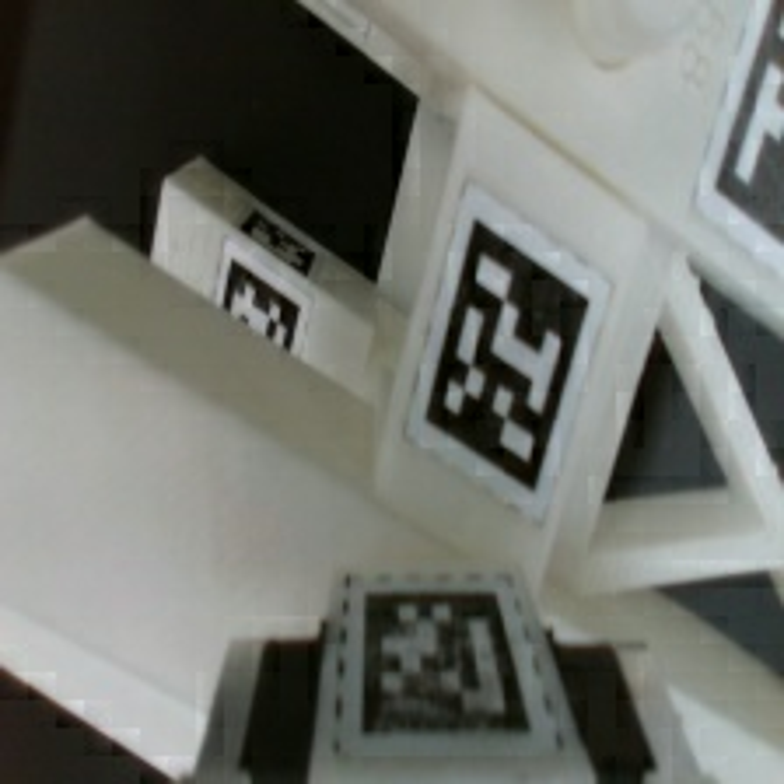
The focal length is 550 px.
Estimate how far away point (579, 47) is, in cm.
8.0
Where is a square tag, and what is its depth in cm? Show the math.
Position in the image: (516, 320)
Edges: (432, 331), (583, 374)
Size in the image = √((583 − 432)² + (374 − 331)²) = 157 px
Physical size ≈ 2.5 cm
Distance = focal length × physical size / size in the image = 550 × 2.5 / 157 = 8.8 cm
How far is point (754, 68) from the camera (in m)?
0.082
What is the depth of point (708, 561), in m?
0.105
